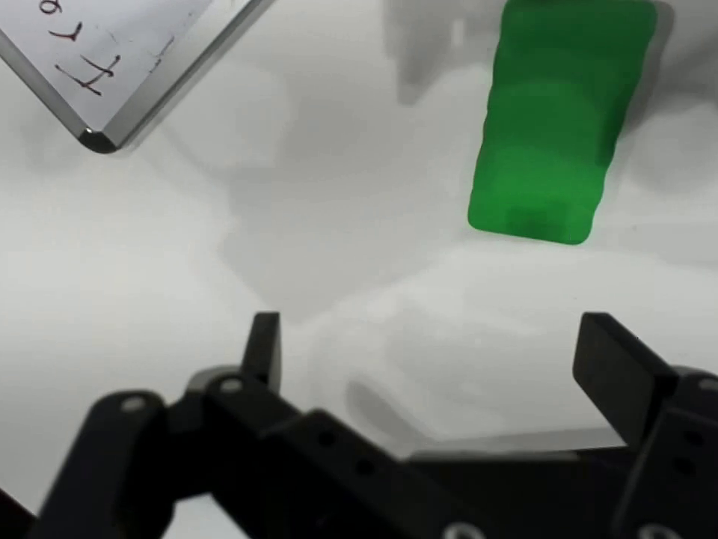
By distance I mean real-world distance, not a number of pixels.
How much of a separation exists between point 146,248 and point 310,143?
146 millimetres

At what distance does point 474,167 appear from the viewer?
0.28 m

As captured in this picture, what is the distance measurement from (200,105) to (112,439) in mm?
239

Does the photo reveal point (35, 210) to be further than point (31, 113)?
Yes

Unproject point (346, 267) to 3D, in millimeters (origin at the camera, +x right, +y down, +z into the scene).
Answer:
(-8, -1, 326)

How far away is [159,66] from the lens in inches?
11.06

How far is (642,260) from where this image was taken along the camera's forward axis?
10.97 inches

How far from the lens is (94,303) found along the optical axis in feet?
1.32

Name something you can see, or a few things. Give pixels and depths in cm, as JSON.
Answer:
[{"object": "writing", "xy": [91, 71], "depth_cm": 29.3}]

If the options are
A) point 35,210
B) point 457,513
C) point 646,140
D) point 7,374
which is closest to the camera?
point 457,513

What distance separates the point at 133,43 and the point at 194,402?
23.4cm

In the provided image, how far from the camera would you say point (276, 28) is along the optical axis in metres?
0.27

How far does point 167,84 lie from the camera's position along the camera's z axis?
0.28 meters

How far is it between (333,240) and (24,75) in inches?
7.96

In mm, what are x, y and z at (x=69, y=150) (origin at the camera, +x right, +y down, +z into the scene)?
(-182, -75, 335)

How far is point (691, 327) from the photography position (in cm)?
29.1

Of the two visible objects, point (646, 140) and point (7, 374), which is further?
point (7, 374)

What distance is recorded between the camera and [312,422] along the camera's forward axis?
3.74 inches
